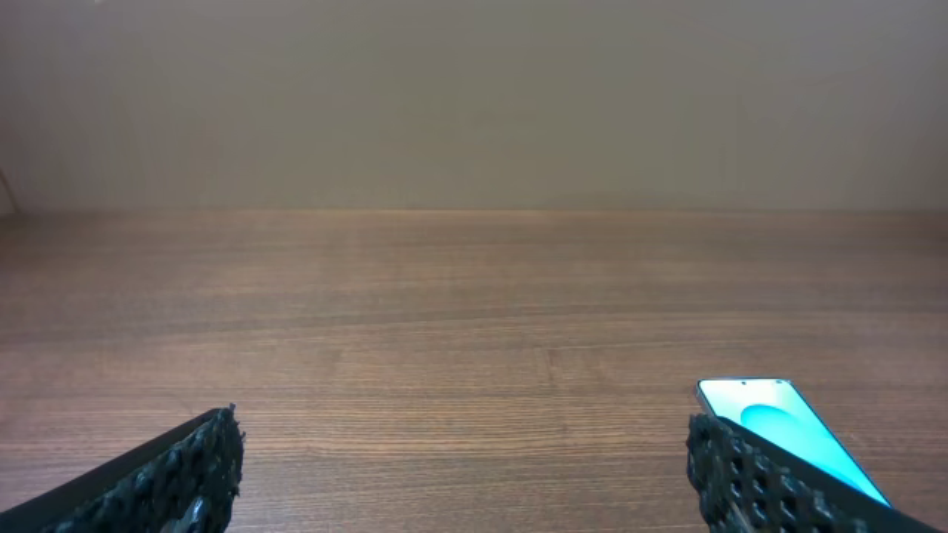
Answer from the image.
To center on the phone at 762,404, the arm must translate right.
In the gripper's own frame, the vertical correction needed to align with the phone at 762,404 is 15.6 cm down.
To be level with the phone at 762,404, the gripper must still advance 18.2 cm.
